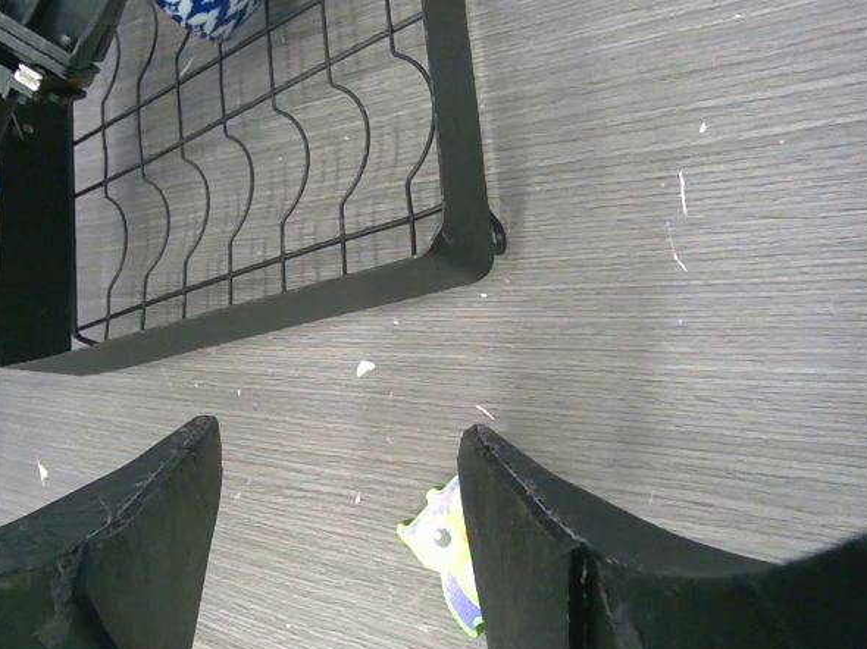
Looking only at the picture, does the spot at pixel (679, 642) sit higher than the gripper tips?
No.

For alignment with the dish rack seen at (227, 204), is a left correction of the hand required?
Yes

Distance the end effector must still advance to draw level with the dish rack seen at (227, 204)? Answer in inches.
Approximately 8.9in.

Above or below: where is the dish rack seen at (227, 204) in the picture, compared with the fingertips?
Above.

